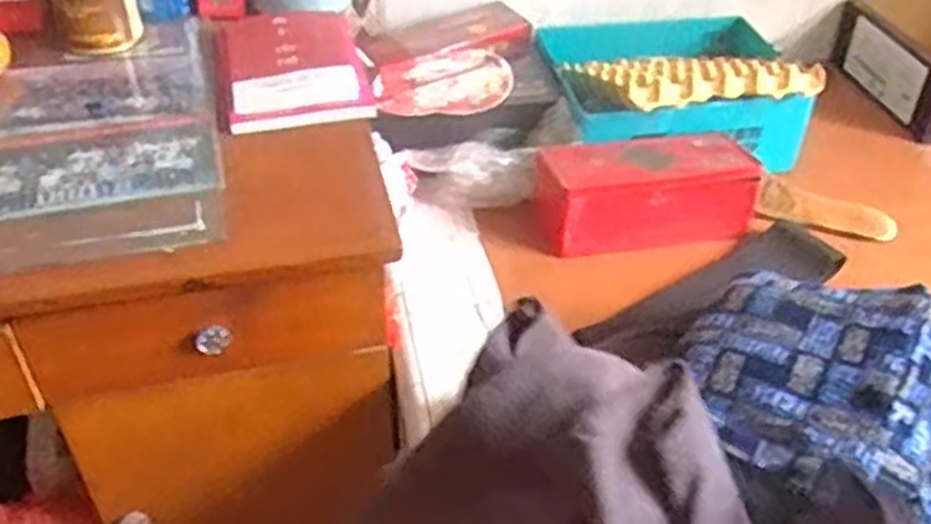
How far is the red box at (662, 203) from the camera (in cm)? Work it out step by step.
Edge pixels: (534, 204), (759, 184)
Physical size ≈ 30.2 cm
Size in pixels = sqrt((759 - 534)^2 + (204 - 184)^2) = 226 px
Focal length ≈ 910 px
Depth = focal length * physical size / size in pixels = 910 * 30.2 / 226 = 121.6 cm
